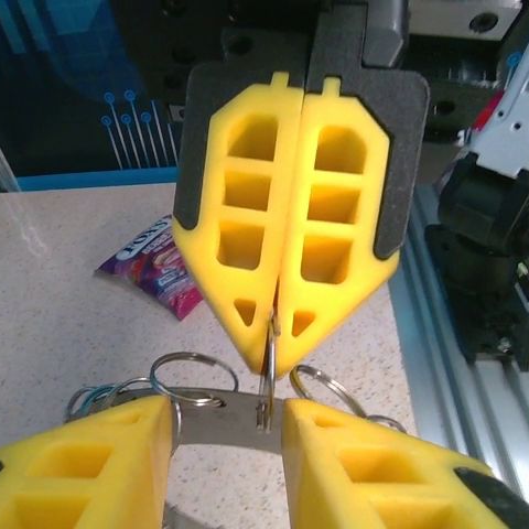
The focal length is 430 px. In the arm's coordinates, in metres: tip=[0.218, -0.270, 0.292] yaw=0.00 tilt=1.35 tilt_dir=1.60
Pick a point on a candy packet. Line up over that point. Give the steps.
Candy packet: at (157, 265)
Where the gripper would land: below the image
Offset right in the image ≈ -0.124 m
Offset up in the image ≈ 0.354 m
Image right, in the arm's axes = (cos(yaw), sin(yaw)) = (cos(0.00), sin(0.00)) = (1.000, 0.000)
Image up, in the arm's axes = (-sin(yaw), cos(yaw)) = (0.000, 1.000)
Move = offset right * image right + offset up * image up = -0.124 * (1.000, 0.000) + 0.354 * (0.000, 1.000) = (-0.124, 0.354) m
New position = tip + move = (0.218, -0.270) + (-0.124, 0.354) = (0.094, 0.084) m
Distance to move = sqrt((-0.124)^2 + 0.354^2) = 0.375 m
Lined up before moving (within 0.02 m)? 0.375 >= 0.02, so no
